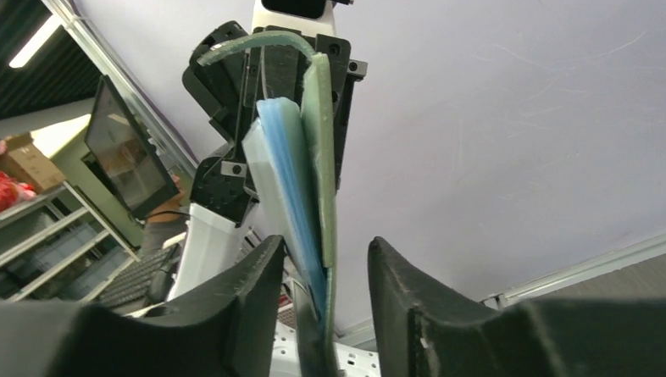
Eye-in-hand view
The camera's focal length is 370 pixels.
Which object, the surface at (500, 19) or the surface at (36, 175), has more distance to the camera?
Between the surface at (500, 19) and the surface at (36, 175), the object deeper in the scene is the surface at (36, 175).
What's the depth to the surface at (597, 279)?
The range from the camera to the surface at (597, 279) is 58.1 centimeters.
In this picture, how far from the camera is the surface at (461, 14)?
Relative to the camera, the surface at (461, 14) sits at a depth of 54.8 centimeters.
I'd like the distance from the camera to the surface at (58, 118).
In camera coordinates, the surface at (58, 118) has a depth of 409.5 centimeters.
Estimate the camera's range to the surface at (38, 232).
Along the camera's viewing axis, the surface at (38, 232) is 338.4 centimeters out.
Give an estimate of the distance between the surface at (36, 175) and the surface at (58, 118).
The actual distance between the surface at (36, 175) and the surface at (58, 118) is close to 101.3 centimeters.
